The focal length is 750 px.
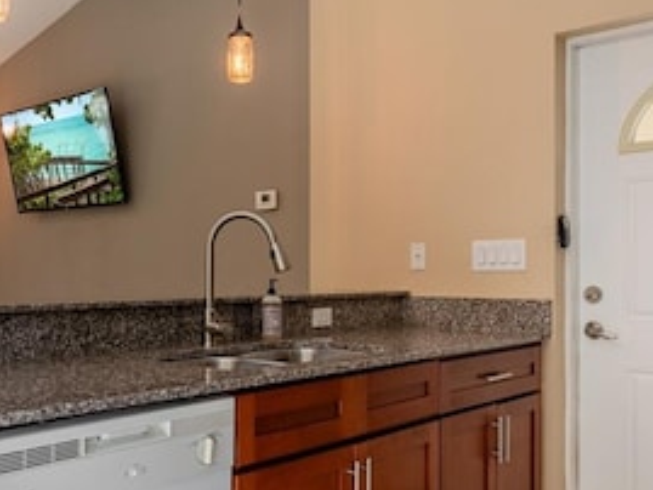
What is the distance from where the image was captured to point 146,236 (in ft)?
14.2

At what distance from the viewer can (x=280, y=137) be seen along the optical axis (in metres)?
3.77

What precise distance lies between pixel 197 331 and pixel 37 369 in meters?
0.71

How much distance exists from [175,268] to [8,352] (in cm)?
237

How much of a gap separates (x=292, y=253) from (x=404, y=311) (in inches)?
28.1

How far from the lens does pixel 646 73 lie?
116 inches

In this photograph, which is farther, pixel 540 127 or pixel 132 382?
pixel 540 127

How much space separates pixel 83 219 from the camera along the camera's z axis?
4685mm

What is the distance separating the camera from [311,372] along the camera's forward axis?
1871mm

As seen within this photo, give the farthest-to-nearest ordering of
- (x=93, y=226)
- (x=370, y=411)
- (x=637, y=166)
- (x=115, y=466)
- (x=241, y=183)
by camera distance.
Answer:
(x=93, y=226)
(x=241, y=183)
(x=637, y=166)
(x=370, y=411)
(x=115, y=466)

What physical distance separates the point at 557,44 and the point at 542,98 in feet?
0.67

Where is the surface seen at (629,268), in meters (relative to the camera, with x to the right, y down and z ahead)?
(1.09, 0.09, 2.96)

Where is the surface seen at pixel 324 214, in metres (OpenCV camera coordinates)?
(-0.03, -0.14, 3.59)

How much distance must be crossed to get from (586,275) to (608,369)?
1.19 feet

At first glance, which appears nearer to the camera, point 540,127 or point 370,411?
point 370,411

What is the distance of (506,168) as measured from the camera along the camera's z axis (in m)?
3.06

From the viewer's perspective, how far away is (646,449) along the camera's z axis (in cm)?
293

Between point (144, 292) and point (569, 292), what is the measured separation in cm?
239

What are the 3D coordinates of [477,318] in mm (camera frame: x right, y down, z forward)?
(577, 296, 3115)

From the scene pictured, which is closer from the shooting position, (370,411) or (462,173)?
(370,411)

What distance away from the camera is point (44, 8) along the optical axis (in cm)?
464

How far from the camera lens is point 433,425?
7.70 feet

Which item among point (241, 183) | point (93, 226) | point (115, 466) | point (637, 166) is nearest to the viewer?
point (115, 466)
